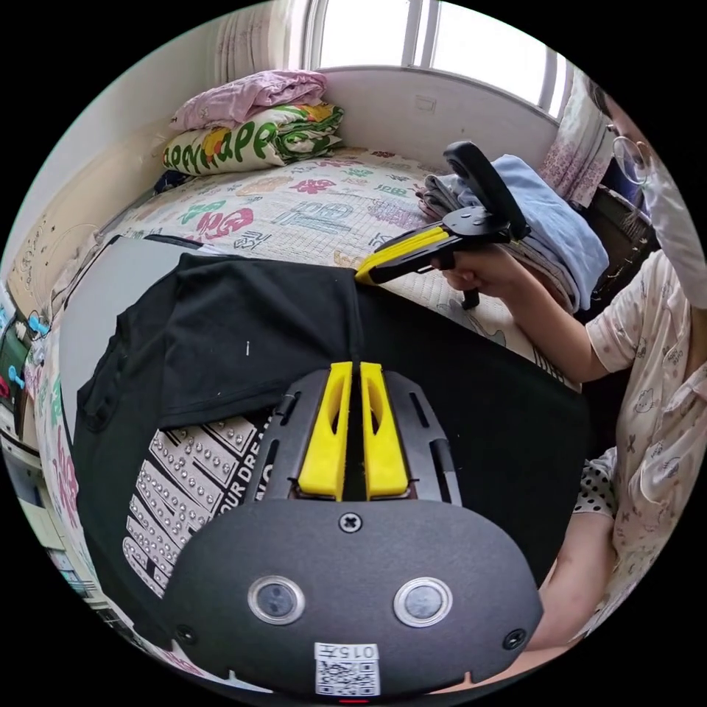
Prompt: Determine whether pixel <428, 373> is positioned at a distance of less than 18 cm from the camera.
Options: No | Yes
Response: No

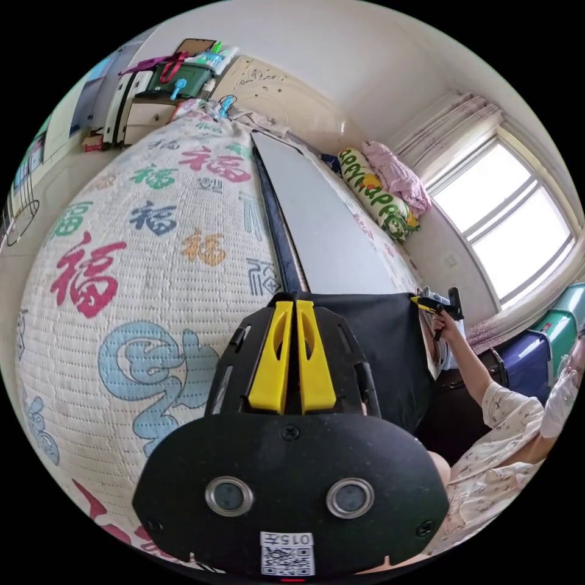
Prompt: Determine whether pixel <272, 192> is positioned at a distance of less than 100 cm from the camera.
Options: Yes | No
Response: Yes

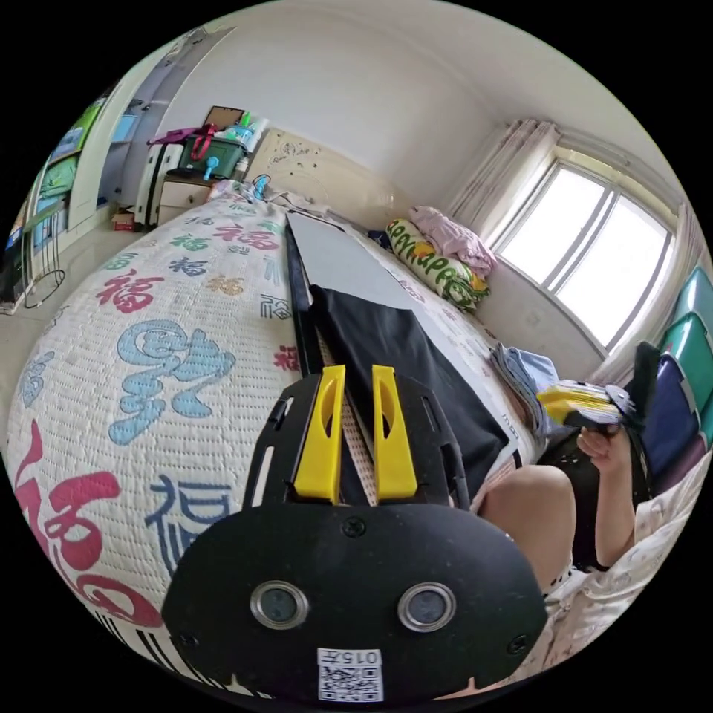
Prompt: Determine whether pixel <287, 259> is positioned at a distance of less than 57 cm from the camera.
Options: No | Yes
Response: No

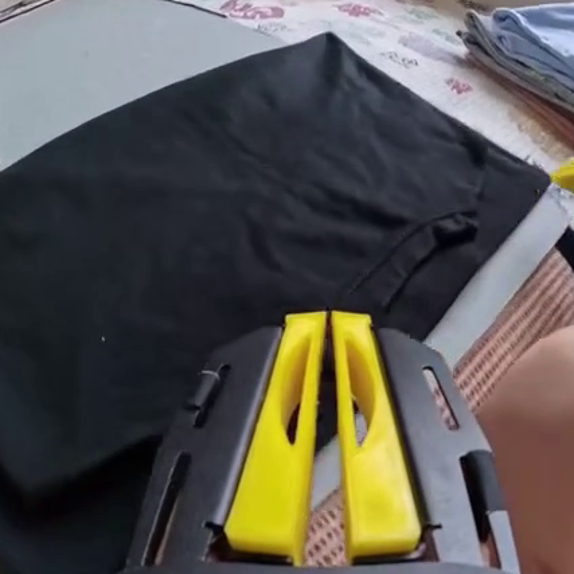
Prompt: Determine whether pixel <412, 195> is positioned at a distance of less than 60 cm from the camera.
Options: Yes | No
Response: Yes

